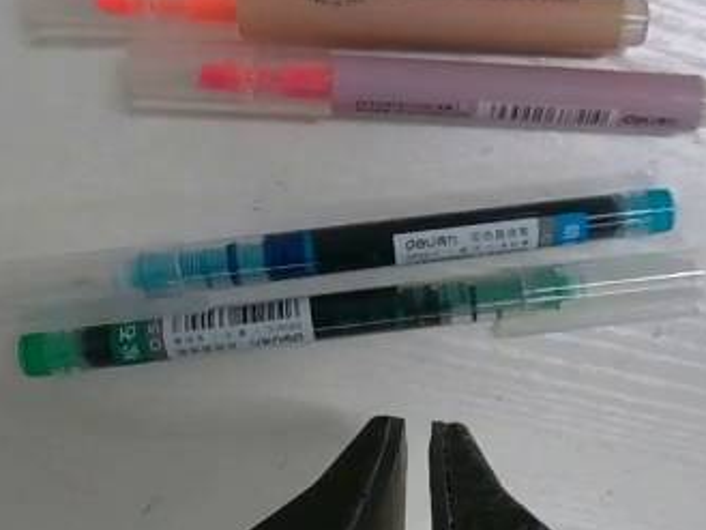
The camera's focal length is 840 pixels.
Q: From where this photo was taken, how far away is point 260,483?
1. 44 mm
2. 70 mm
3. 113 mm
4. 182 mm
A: 4.
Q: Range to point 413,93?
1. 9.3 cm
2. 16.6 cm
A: 2.
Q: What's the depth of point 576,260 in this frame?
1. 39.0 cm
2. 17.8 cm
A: 2.
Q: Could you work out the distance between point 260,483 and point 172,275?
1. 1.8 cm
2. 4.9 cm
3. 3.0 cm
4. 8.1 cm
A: 2.
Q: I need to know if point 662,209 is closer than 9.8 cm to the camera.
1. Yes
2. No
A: 2.
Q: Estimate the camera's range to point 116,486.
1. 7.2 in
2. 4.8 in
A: 1.
